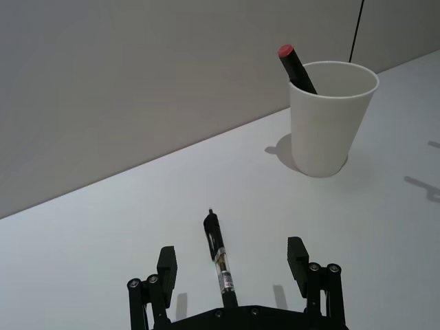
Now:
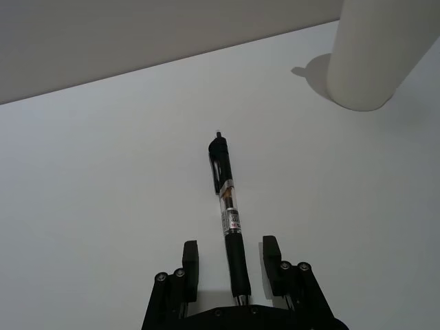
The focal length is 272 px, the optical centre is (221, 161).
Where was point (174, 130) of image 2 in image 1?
[175, 211]
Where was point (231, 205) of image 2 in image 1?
[224, 269]
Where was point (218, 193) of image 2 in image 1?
[213, 260]
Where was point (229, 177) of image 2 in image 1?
[222, 246]
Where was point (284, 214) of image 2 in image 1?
[267, 271]
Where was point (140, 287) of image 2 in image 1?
out of view
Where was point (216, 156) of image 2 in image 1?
[210, 229]
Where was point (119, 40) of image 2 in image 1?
[127, 145]
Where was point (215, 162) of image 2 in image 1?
[210, 234]
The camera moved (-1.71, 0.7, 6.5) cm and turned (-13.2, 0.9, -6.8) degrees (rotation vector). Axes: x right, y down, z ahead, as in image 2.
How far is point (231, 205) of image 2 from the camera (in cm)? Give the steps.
Same point in image 1: (224, 269)
Lens distortion: small
Without the rotation = (224, 269) rotated by (13.2, -0.9, 6.8) degrees = (211, 201)
Shift in x = 211 - 231 = -20 px
Pixels from centre = 211 - 221 = -10 px
Depth = (focal length * move right - pixels from centre * move ahead) / shift = (272 * (-1.71) - (-10) * 6.5) / (-20) = (-465.12 - (-65)) / (-20) = -400.12 / (-20) = 20.0 cm
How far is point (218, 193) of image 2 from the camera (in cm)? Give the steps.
Same point in image 1: (213, 260)
Lens distortion: small
Without the rotation = (213, 260) rotated by (13.2, -0.9, 6.8) degrees = (202, 192)
Shift in x = 202 - 218 = -16 px
Pixels from centre = 202 - 221 = -19 px
Depth = (focal length * move right - pixels from centre * move ahead) / shift = (272 * (-1.71) - (-19) * 6.5) / (-16) = (-465.12 - (-123.5)) / (-16) = -341.62 / (-16) = 21.4 cm
